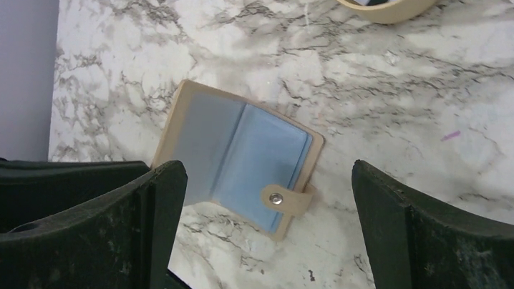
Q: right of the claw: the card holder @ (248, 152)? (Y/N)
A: N
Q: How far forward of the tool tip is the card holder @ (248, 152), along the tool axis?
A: I'd say 0.083m.
